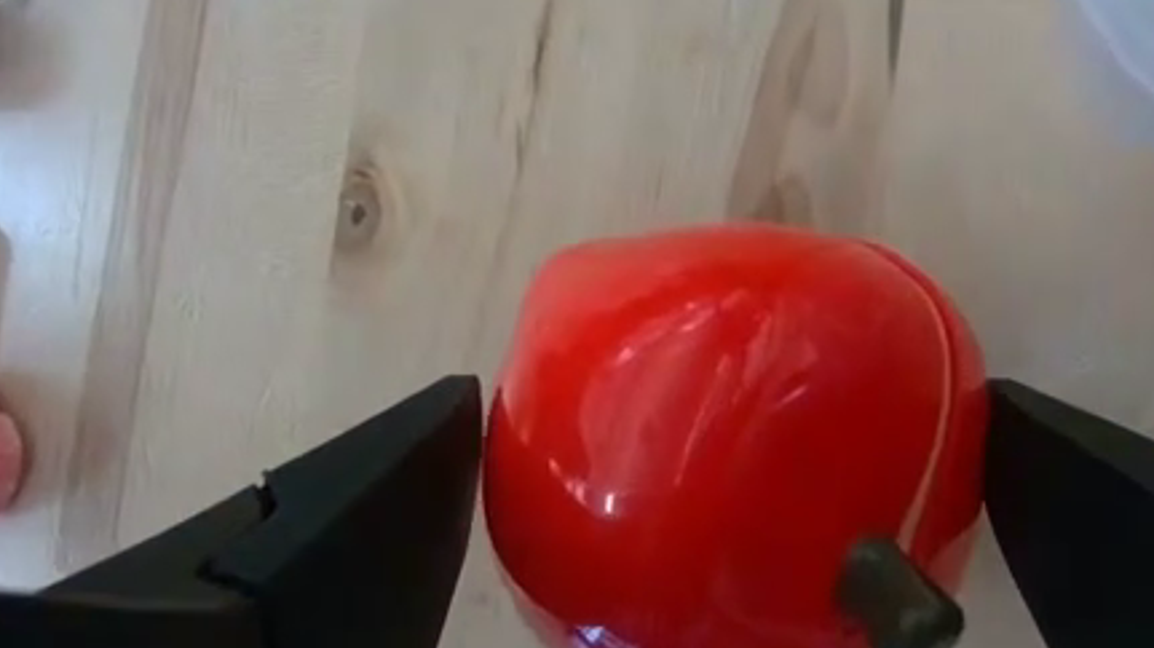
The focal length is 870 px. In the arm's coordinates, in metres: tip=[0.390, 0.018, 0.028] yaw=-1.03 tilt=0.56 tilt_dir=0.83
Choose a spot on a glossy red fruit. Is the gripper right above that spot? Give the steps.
Glossy red fruit: pixel (740, 400)
Where the gripper would land: (729, 415)
Error right in the image ≈ 0.003 m
Error up in the image ≈ 0.002 m
Image right, in the arm's axes = (cos(yaw), sin(yaw)) = (cos(-1.03), sin(-1.03)) = (0.515, -0.857)
Image up, in the arm's axes = (-sin(yaw), cos(yaw)) = (0.857, 0.515)
Move = error right × image right + error up × image up = 0.003 × (0.515, -0.857) + 0.002 × (0.857, 0.515) = (0.003, -0.002) m
Goal = tip + move = (0.390, 0.018) + (0.003, -0.002) = (0.393, 0.016) m
Distance to move = √(0.003² + (-0.002)²) = 0.004 m
Lined up (within 0.02 m)? 0.004 < 0.02, so yes
